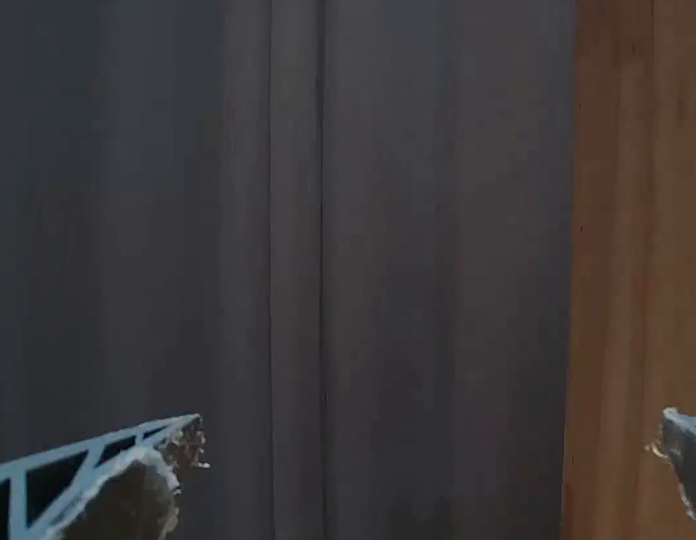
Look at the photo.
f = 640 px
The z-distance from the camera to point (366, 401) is 95.6 cm.
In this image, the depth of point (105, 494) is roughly 7.9 cm.
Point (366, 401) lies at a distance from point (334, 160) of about 36.3 cm.
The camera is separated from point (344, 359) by 95.7 cm.
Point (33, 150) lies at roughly 97.9 cm from the camera.
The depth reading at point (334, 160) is 94.2 cm.
